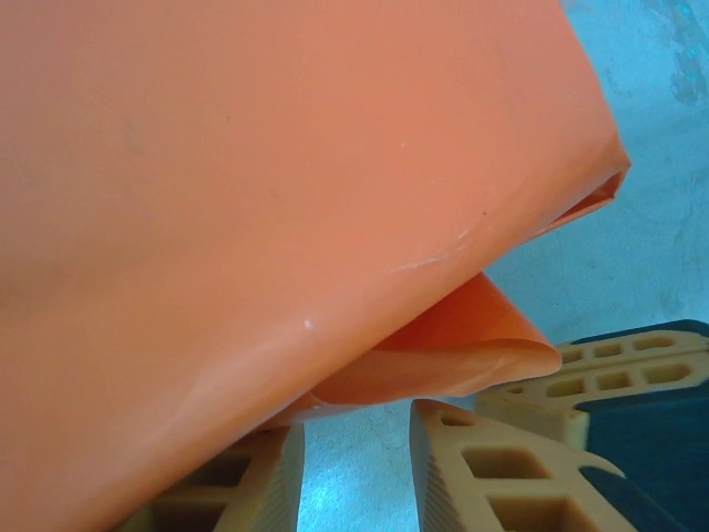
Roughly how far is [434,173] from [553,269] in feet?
0.502

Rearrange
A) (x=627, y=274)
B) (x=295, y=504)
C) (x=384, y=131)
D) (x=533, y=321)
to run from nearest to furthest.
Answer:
(x=384, y=131)
(x=295, y=504)
(x=533, y=321)
(x=627, y=274)

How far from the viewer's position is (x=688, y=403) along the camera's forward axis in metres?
0.092

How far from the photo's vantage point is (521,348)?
0.282 ft

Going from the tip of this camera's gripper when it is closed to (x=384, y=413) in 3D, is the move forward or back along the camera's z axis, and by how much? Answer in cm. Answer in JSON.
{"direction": "forward", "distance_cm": 4.5}

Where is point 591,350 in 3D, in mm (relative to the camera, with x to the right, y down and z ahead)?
(75, 27, 133)

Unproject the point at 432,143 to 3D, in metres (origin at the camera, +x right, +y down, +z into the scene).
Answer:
(0.012, -0.018, 0.064)

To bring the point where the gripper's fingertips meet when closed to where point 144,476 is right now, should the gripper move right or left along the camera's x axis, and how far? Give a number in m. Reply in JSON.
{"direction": "left", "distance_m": 0.024}

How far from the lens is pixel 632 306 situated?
0.220m

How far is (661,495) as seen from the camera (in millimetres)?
97

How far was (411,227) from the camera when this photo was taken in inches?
2.37

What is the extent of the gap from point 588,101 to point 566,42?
13 mm

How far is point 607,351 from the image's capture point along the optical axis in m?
0.132

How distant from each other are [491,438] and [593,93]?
6.8 centimetres

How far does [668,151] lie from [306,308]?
1.016 ft

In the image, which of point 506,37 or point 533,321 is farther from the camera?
point 533,321

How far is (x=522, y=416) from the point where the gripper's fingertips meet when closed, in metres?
0.051

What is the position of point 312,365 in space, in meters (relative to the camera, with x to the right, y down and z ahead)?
(-0.005, 0.013, 0.054)

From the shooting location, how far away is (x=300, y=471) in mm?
91

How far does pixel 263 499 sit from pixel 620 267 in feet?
0.735

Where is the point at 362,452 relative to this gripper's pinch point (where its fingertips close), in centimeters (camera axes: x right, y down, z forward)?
(0.3, 2.4, 3.9)

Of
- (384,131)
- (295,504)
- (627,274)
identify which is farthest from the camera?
(627,274)

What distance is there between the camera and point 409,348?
7.6 centimetres

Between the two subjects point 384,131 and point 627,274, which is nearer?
point 384,131

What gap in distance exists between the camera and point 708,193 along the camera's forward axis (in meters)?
0.287

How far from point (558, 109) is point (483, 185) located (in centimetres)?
2.6

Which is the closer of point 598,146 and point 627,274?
point 598,146
